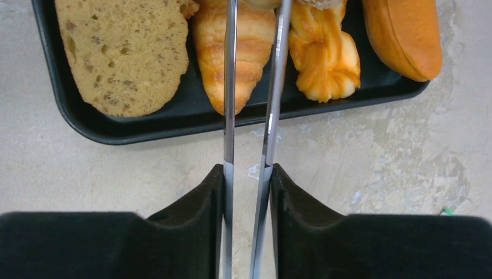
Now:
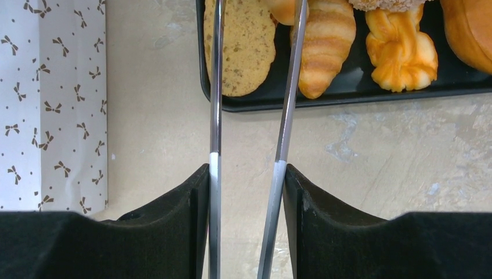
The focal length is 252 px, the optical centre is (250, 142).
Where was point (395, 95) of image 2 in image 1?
[323, 107]
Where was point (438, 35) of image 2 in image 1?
[360, 35]
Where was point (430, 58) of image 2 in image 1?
[353, 63]
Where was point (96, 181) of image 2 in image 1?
out of view
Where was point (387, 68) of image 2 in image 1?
[314, 76]
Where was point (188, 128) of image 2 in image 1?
[50, 168]
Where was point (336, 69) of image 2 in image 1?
[257, 78]
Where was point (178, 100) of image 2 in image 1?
[24, 128]
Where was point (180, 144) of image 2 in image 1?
[39, 194]
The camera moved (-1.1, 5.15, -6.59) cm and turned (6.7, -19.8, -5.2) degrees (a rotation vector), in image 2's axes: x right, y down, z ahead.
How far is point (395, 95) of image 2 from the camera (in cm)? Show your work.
Same point in image 1: (323, 107)
Lens distortion: small
Corrected for the turn = (323, 107) rotated by (-6.7, 19.8, 5.2) degrees = (434, 146)
Shift in y = 146 - 95 = 51 px
Pixels from centre = 146 - 142 = 4 px
Depth = (focal length * move down - pixels from centre * move ahead) / shift = (252 * 5.15 - 4 * (-6.59)) / 51 = (1297.8 - (-26.36)) / 51 = 1324.16 / 51 = 26.0 cm
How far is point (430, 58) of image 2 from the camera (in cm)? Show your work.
Same point in image 1: (353, 63)
Lens distortion: small
Corrected for the turn = (353, 63) rotated by (-6.7, 19.8, 5.2) degrees = (479, 95)
Shift in x = 479 - 430 = 49 px
Pixels from centre = 479 - 250 = 229 px
Depth = (focal length * move right - pixels from centre * move ahead) / shift = (252 * (-1.1) - 229 * (-6.59)) / 49 = (-277.2 - (-1509.11)) / 49 = 1231.91 / 49 = 25.1 cm
